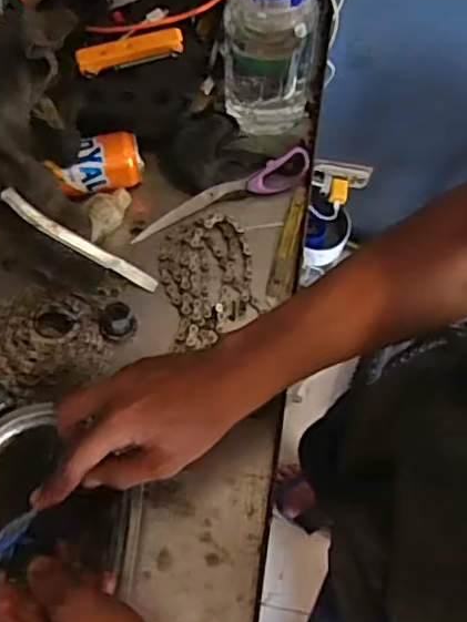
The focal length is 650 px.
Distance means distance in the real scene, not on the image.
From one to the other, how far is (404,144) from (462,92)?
17.0cm

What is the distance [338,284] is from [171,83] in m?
0.321

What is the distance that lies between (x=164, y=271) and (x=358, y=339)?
241mm

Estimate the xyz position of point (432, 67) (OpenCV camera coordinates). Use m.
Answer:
(0.323, -0.397, 1.025)

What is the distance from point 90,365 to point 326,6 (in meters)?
0.499

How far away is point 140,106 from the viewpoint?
650 mm

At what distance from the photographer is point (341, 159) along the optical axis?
1271 millimetres

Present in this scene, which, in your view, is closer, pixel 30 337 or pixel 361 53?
pixel 30 337

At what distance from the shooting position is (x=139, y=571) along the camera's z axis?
0.545 metres

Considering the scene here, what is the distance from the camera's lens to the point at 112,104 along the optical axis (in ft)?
2.121

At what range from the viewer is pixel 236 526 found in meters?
0.561

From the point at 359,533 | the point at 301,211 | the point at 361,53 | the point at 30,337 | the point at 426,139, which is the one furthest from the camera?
the point at 426,139

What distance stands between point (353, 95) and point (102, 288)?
0.681m

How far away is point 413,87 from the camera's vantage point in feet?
3.531

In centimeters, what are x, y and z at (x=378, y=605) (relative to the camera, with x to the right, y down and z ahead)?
(10.0, 20.1, 48.4)

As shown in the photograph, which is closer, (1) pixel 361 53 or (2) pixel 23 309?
(2) pixel 23 309

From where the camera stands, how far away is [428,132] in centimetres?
118.4

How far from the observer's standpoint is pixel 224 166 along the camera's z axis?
649 millimetres

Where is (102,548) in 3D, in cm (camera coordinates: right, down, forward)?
(-10.5, 18.7, 54.6)

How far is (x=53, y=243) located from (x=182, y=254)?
124 mm

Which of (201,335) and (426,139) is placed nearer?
(201,335)

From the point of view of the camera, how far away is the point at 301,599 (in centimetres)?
131.7

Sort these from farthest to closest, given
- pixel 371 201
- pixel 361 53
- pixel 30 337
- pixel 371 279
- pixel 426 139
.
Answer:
pixel 371 201 → pixel 426 139 → pixel 361 53 → pixel 30 337 → pixel 371 279
